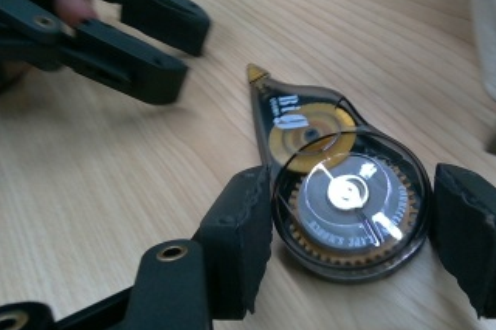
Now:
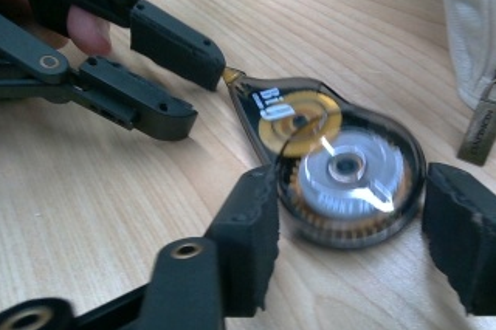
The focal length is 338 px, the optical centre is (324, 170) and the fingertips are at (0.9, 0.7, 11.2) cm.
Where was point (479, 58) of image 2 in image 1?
out of view
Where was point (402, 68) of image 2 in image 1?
[425, 62]
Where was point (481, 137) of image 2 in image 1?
out of view
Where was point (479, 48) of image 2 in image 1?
out of view
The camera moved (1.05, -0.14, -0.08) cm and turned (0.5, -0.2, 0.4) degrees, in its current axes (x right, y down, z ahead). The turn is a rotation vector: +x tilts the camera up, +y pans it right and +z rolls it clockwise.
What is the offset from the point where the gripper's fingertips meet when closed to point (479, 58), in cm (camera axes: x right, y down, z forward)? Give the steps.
Match in image 1: out of view, so can't triangulate
Depth: about 10.8 cm
Right of the camera = (x - centre x) * depth / focal length = (479 - 324) * 10.8 / 338 = 5.0 cm
Down from the camera = (y - centre y) * depth / focal length = (58 - 170) * 10.8 / 338 = -3.6 cm
From the fingertips = (right, down, depth) - fingertips = (5.0, -3.6, 10.8) - (0.9, 0.7, 11.2) = (4.1, -4.3, -0.4) cm
Between the fingers? no
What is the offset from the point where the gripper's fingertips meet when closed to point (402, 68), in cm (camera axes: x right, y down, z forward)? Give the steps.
Match in image 1: (425, 62)
Lens distortion: small
Corrected for the turn = (425, 62) rotated by (-0.5, 0.2, -0.4) degrees = (425, 64)
Parallax in x = 425 - 402 = 23 px
Pixels from centre = 425 - 324 = 101 px
Depth = (focal length * move right - pixels from centre * move ahead) / parallax = (338 * 1.05 - 101 * (-0.08)) / 23 = (354.9 - (-8.08)) / 23 = 362.98 / 23 = 15.8 cm
Right of the camera = (x - centre x) * depth / focal length = (402 - 324) * 15.8 / 338 = 3.6 cm
Down from the camera = (y - centre y) * depth / focal length = (68 - 170) * 15.8 / 338 = -4.8 cm
From the fingertips = (right, down, depth) - fingertips = (3.6, -4.8, 15.8) - (0.9, 0.7, 11.2) = (2.7, -5.5, 4.6) cm
Between the fingers? no
